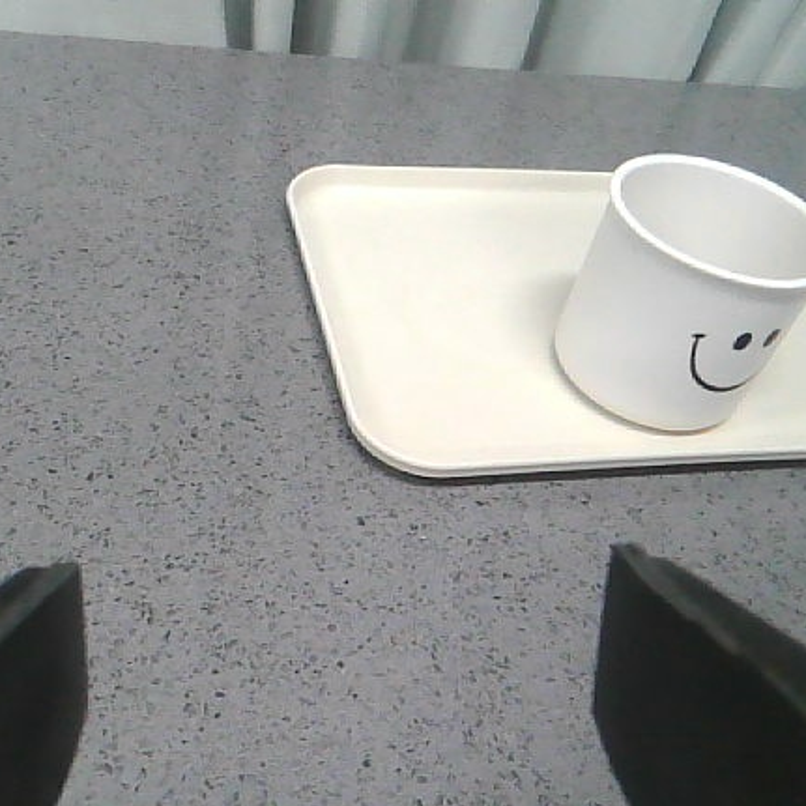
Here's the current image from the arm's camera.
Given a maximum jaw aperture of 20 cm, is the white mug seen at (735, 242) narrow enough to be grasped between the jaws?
yes
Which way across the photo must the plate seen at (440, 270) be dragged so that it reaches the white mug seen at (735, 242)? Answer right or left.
right
